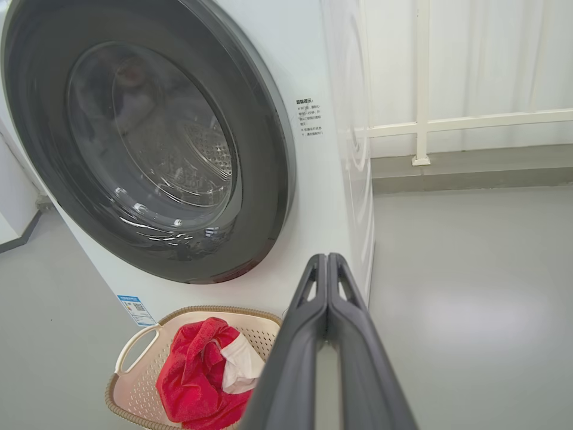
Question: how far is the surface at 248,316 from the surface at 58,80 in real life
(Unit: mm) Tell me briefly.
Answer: Looks like 493 mm.

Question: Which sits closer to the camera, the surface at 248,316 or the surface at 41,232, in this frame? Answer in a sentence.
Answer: The surface at 248,316 is nearer the lens.

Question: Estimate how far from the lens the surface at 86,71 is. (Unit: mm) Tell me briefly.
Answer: 466 mm from the camera.

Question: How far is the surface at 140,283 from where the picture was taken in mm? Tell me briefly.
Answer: 695 mm, roughly.

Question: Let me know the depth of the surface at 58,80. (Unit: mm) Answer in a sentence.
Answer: The depth is 460 mm.

